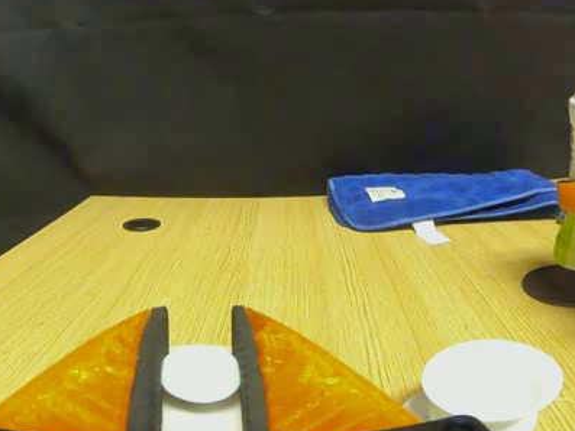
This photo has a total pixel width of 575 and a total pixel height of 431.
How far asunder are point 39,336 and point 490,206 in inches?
22.76

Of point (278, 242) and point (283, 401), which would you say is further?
point (278, 242)

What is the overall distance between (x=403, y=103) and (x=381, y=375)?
18.67 inches

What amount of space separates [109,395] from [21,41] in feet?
2.264

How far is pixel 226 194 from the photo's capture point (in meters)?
0.741

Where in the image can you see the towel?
(441,194)

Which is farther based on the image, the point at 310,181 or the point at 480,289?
the point at 310,181

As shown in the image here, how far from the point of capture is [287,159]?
71.8cm

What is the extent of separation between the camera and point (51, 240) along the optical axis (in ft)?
1.822

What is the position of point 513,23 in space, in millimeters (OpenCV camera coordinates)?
(359, -298, 589)

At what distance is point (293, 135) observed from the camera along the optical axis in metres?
0.698

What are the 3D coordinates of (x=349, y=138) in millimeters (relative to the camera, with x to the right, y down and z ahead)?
(97, -131, 698)

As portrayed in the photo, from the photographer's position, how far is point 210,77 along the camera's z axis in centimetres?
64.9

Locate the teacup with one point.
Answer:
(490, 379)

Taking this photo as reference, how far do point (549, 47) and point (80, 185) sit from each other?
0.811 metres

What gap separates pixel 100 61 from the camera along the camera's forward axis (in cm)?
61.6

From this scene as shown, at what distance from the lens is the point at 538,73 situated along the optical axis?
62.4cm

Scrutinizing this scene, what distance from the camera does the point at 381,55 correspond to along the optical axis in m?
0.630

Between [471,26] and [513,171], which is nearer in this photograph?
[471,26]

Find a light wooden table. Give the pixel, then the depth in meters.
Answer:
(310, 268), 0.524 meters
